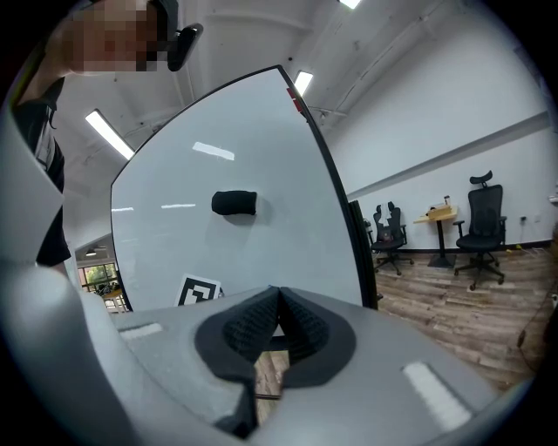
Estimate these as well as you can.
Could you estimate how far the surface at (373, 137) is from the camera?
191.2 centimetres
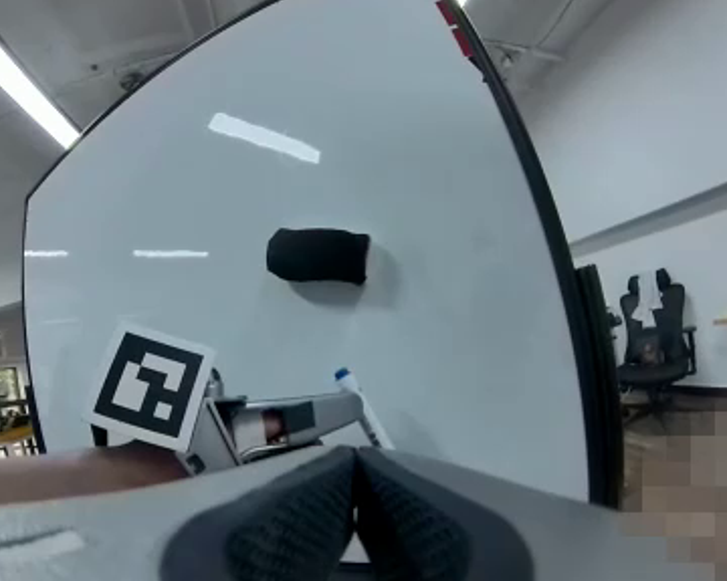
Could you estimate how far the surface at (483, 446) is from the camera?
29.5 centimetres
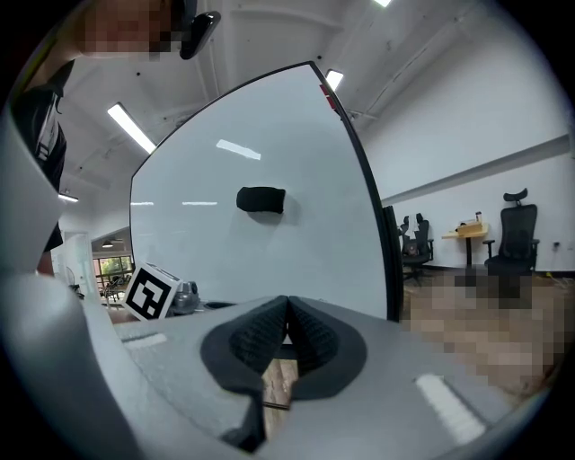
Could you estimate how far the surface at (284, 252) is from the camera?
31.6 centimetres
